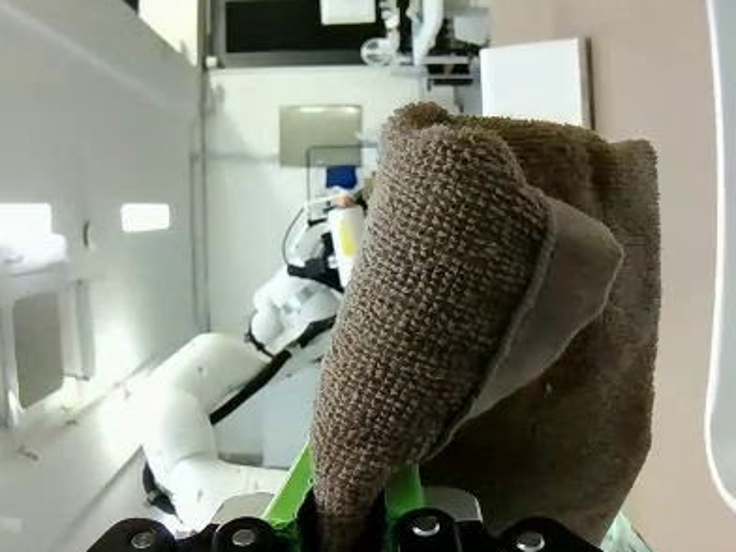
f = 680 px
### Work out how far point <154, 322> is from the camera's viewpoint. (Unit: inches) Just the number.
187.4

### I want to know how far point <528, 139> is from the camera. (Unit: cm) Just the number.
14.4

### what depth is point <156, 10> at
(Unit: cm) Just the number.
512.2

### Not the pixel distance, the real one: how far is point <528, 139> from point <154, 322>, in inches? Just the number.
192.4

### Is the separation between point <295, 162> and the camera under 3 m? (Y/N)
N

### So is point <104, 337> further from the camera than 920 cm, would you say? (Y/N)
N

